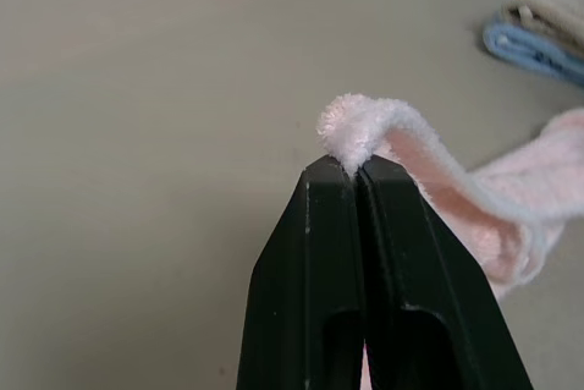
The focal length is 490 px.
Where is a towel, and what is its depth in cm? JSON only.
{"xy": [517, 45], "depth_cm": 51.6}
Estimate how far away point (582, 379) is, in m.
0.23
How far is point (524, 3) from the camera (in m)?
0.50
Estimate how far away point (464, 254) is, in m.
0.07
